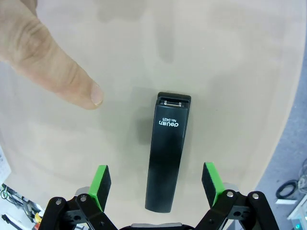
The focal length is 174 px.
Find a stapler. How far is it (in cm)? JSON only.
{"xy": [168, 153], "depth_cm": 14.7}
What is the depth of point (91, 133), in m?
0.212
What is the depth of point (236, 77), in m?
0.150
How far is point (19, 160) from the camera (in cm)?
29.3
